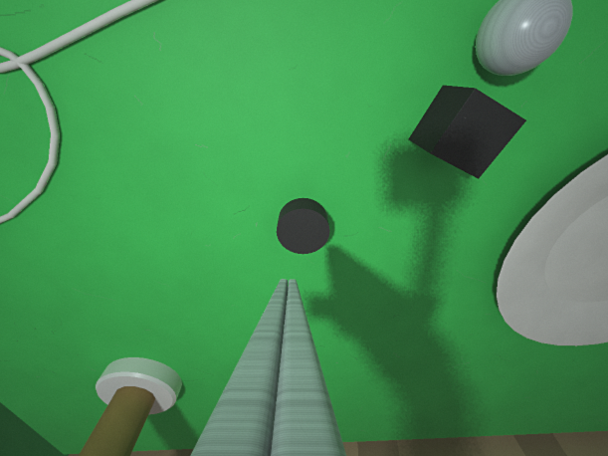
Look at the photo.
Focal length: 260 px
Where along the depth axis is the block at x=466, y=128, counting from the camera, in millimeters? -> 143 mm.
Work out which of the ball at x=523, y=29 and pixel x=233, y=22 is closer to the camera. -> The ball at x=523, y=29.
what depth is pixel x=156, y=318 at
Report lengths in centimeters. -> 27.6 cm.
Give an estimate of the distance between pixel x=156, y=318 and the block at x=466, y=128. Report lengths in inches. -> 12.4 in.
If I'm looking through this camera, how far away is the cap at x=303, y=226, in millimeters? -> 197 mm.
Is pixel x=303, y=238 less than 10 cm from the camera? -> Nope.
